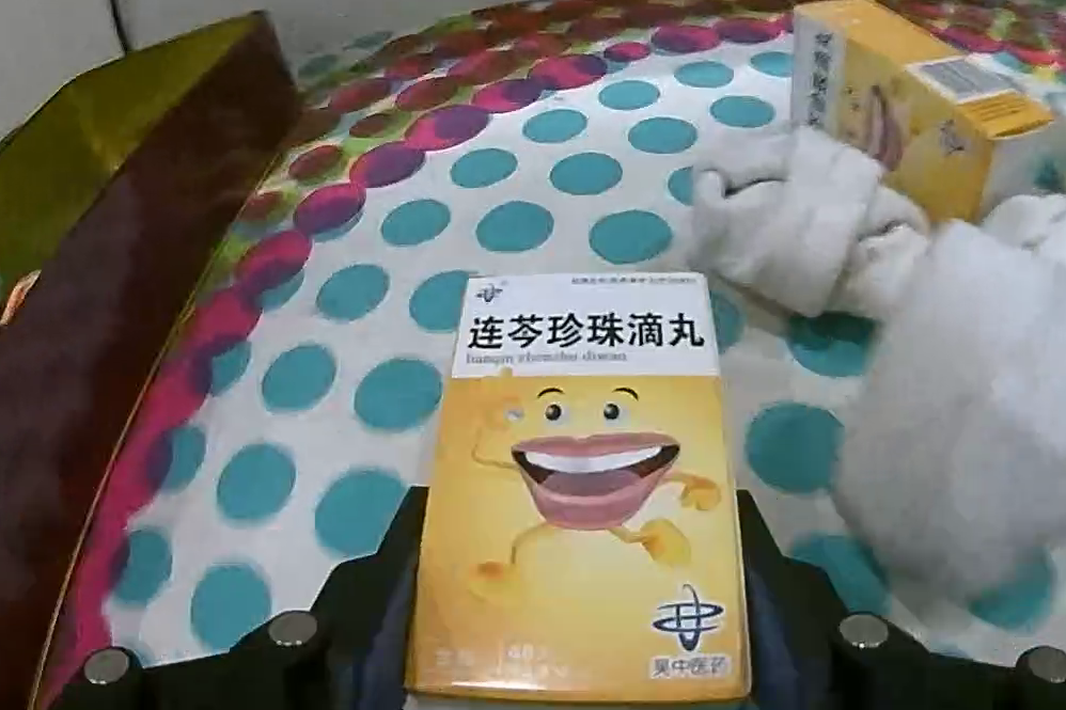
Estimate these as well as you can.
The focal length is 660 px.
the yellow medicine box at x=584, y=435 grip opening (centimeters):
5.1
d(the open gold-lined tin at x=56, y=317, the yellow medicine box at x=584, y=435) (centimeters):
15.0
the open gold-lined tin at x=56, y=317 observed depth (centimeters):
14.0
the yellow medicine box at x=584, y=435 z-depth (centimeters):
11.3
